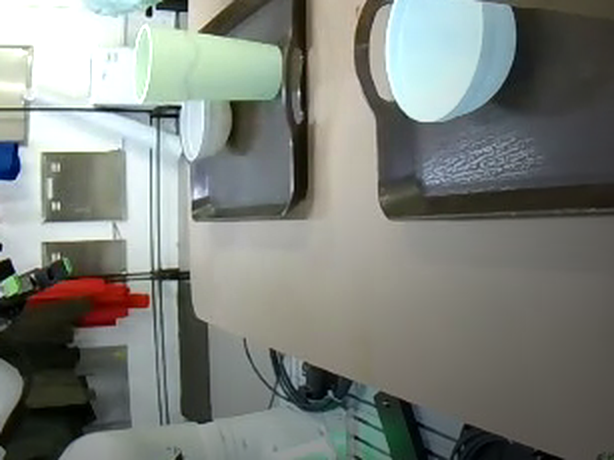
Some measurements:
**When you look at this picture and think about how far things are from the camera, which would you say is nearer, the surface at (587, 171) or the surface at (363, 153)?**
The surface at (587, 171)

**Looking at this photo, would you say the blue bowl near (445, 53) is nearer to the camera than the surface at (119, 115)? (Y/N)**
Y

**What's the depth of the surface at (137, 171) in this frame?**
429.5 centimeters

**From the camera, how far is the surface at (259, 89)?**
82.1 centimeters

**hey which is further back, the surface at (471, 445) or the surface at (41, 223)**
The surface at (41, 223)

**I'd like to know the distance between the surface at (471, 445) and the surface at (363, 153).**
32.7 centimeters

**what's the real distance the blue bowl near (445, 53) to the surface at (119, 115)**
403.5 centimeters

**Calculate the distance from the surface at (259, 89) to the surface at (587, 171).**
48.3 centimeters

